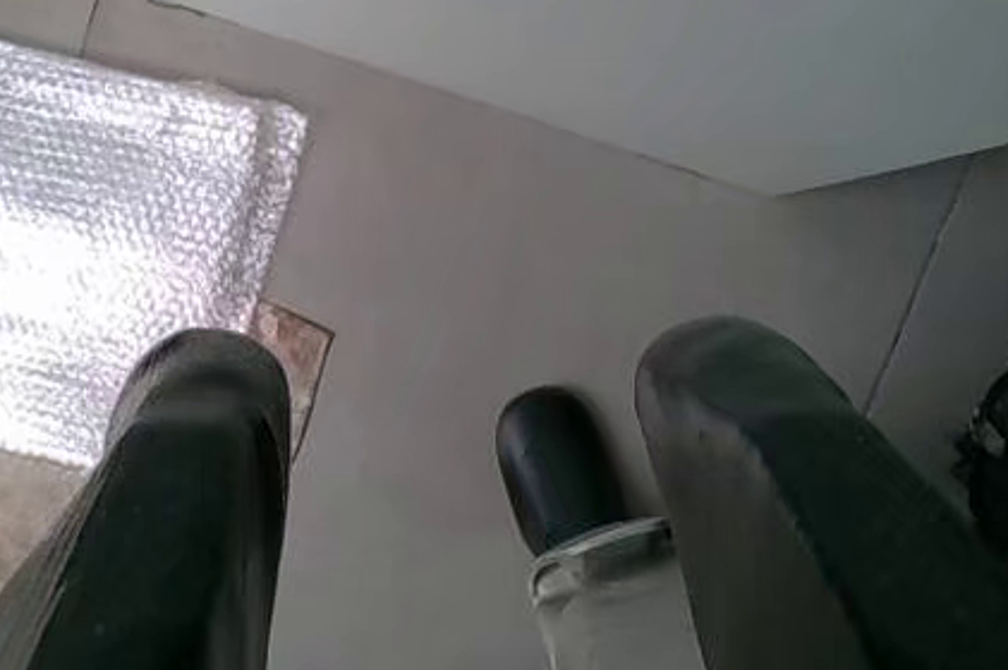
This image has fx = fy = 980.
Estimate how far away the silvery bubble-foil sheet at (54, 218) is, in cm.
71.4
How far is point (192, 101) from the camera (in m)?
0.67
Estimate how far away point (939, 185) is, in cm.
62.3
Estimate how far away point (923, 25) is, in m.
0.25
